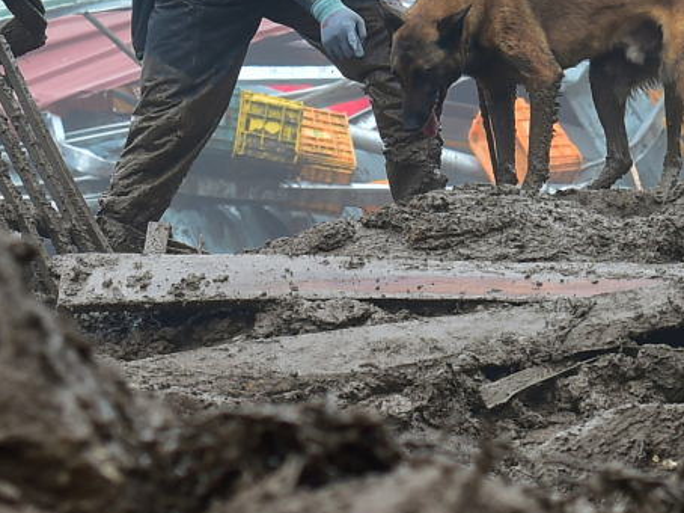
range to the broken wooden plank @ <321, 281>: 13.4 feet
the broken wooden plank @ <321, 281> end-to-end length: 4.4 feet
